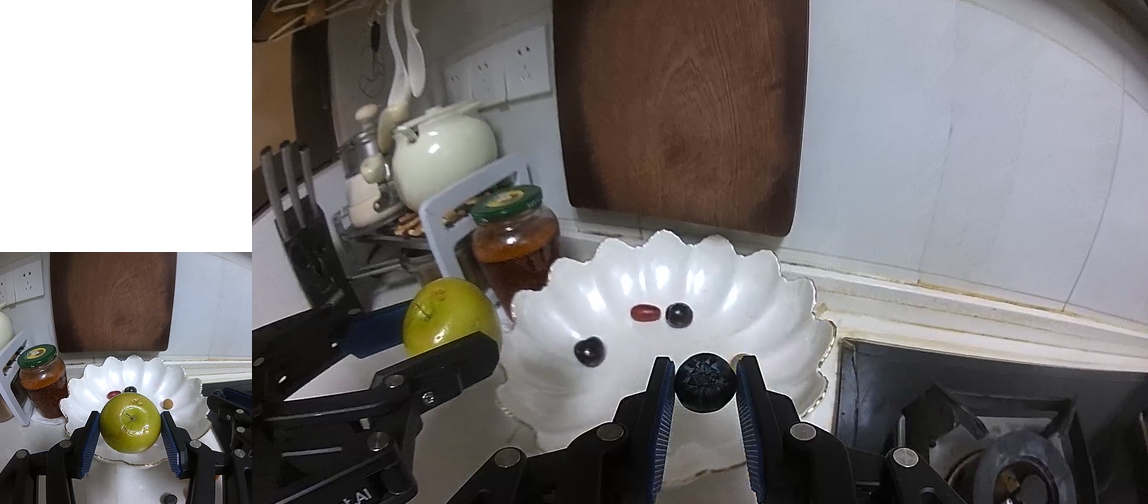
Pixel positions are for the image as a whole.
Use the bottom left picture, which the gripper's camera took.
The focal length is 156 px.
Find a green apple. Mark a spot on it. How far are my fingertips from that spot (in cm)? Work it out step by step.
Where the fingertips would meet: at (129, 415), depth ≈ 13.1 cm
Green apple: at (131, 422), depth ≈ 9.9 cm
Forward = object depth - fingertip depth = 9.9 - 13.1 = -3.2 cm
Right of the fingertips ≈ 0.1 cm
Down from the fingertips ≈ -0.3 cm
Distance = sqrt(forward^2 + right^2 + down^2) = sqrt((-3.2)^2 + 0.1^2 + (-0.3)^2) = 3.2 cm
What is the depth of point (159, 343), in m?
0.361
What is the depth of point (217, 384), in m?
0.408
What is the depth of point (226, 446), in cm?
24.9
